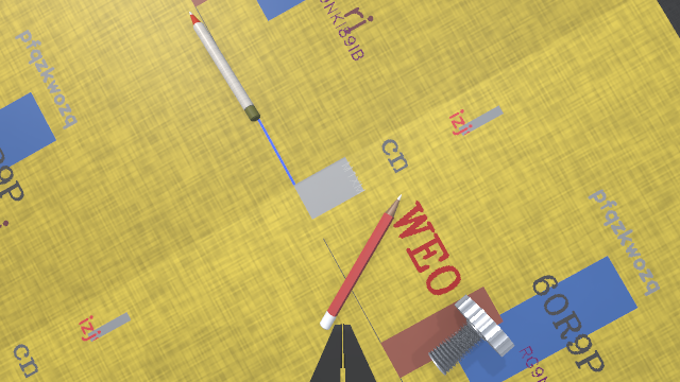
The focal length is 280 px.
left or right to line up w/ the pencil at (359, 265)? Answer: Confirmed: right.
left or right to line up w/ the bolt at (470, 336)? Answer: Confirmed: right.
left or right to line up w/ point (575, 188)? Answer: Confirmed: right.
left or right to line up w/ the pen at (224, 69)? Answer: Confirmed: left.
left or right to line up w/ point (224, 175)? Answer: Confirmed: left.
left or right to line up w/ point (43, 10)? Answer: Confirmed: left.
